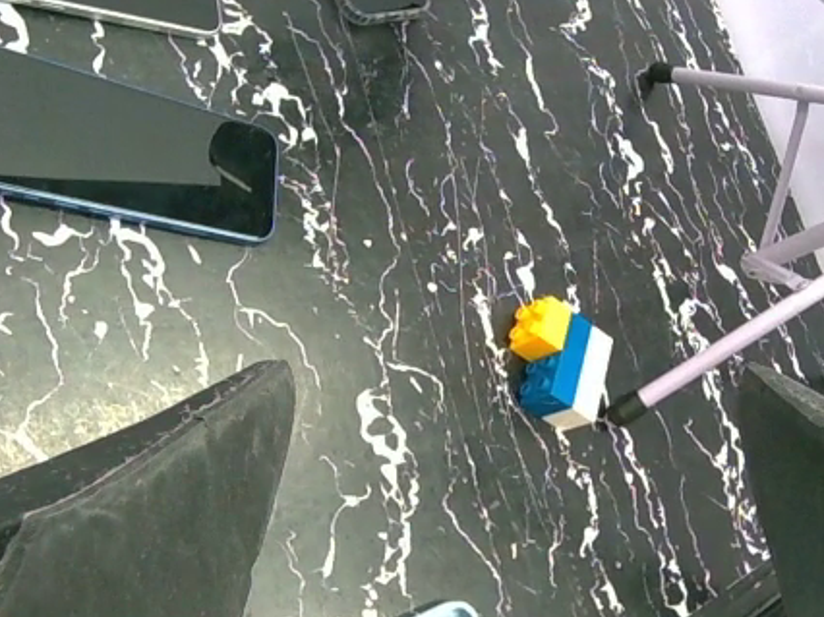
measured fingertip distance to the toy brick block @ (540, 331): 33 centimetres
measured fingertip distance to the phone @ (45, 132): 31 centimetres
